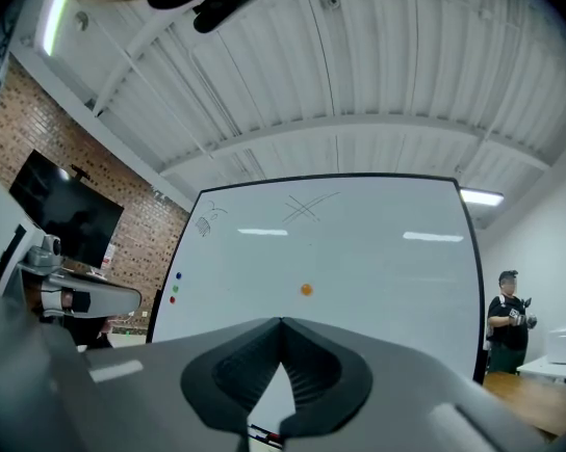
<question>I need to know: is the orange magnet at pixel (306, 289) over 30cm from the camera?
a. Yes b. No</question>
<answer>a. Yes</answer>
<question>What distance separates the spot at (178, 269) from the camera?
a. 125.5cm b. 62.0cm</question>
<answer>b. 62.0cm</answer>
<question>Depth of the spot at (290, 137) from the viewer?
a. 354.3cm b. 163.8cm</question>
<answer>b. 163.8cm</answer>
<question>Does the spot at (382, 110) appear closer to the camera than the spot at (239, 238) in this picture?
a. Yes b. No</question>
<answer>b. No</answer>
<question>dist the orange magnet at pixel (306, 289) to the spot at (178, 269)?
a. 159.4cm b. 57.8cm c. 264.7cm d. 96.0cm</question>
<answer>b. 57.8cm</answer>
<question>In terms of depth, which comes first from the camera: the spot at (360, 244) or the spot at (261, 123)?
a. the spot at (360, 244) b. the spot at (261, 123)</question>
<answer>a. the spot at (360, 244)</answer>
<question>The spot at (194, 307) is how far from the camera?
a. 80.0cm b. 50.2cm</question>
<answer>b. 50.2cm</answer>
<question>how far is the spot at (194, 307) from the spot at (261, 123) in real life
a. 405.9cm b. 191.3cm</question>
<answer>b. 191.3cm</answer>
